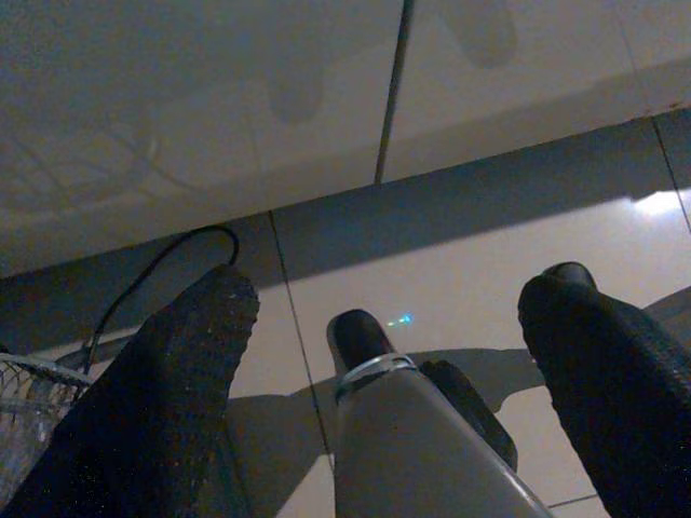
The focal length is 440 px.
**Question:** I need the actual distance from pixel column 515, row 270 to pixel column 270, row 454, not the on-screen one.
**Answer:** Taking depth into account, pixel column 515, row 270 and pixel column 270, row 454 are 423 mm apart.

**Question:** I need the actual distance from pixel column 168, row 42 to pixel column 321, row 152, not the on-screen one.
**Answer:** Taking depth into account, pixel column 168, row 42 and pixel column 321, row 152 are 203 mm apart.

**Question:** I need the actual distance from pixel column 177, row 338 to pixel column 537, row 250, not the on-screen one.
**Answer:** Taking depth into account, pixel column 177, row 338 and pixel column 537, row 250 are 619 mm apart.

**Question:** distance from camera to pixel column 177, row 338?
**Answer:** Measured from the camera, pixel column 177, row 338 is 71 mm away.

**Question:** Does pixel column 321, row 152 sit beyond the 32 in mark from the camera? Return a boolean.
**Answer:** False

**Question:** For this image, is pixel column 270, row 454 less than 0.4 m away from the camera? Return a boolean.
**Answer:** False

